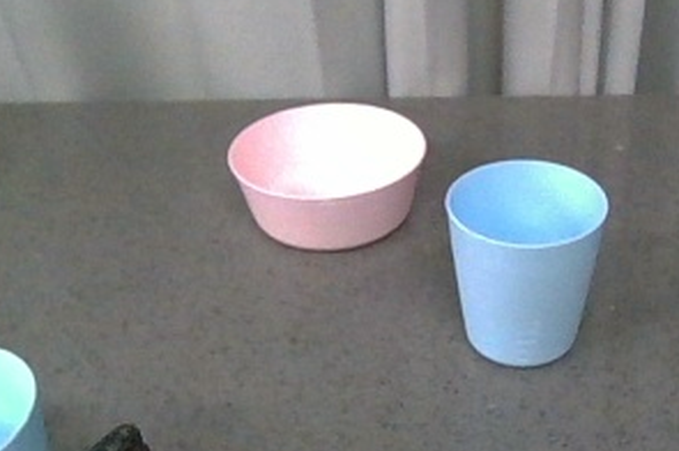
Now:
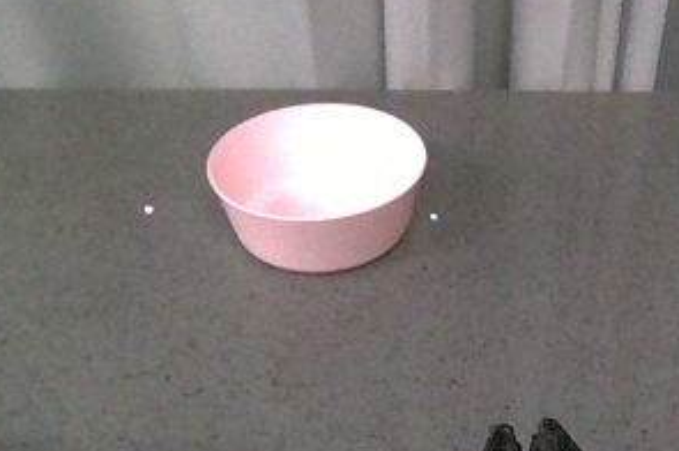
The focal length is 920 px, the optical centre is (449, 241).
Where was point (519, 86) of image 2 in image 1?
[510, 91]
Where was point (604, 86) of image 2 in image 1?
[588, 89]
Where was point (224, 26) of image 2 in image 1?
[238, 40]
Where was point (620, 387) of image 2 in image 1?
[603, 339]
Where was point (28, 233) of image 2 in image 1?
[65, 223]
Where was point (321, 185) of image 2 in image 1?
[330, 176]
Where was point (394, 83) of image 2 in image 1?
[395, 91]
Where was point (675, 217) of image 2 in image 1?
[654, 198]
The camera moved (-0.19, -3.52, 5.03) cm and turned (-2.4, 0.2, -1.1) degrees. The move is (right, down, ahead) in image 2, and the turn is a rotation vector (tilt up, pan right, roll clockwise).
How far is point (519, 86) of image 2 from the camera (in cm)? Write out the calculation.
In image 1: (510, 91)
Lens distortion: small
Corrected for the turn = (510, 91) rotated by (2.4, -0.2, 1.1) degrees = (510, 52)
Shift in y = 52 - 86 = -34 px
Pixels from centre = 52 - 241 = -189 px
Depth = (focal length · move down - pixels from centre · move ahead) / shift = (920 · (-3.52) - (-189) · 5.03) / (-34) = (-3238.4 - (-950.67)) / (-34) = -2287.73 / (-34) = 67.3 cm
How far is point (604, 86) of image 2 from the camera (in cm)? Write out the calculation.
In image 1: (588, 89)
Lens distortion: small
Corrected for the turn = (588, 89) rotated by (2.4, -0.2, 1.1) degrees = (589, 52)
Shift in y = 52 - 86 = -34 px
Pixels from centre = 52 - 241 = -189 px
Depth = (focal length · move down - pixels from centre · move ahead) / shift = (920 · (-3.52) - (-189) · 5.03) / (-34) = (-3238.4 - (-950.67)) / (-34) = -2287.73 / (-34) = 67.3 cm
